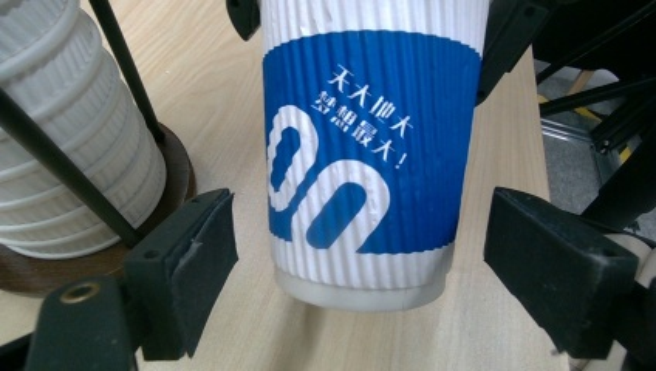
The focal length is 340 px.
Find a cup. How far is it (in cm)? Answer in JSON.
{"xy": [356, 155], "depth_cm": 7.8}
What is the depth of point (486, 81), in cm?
10.6
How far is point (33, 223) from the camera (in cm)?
12.2
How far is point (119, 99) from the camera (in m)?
0.129
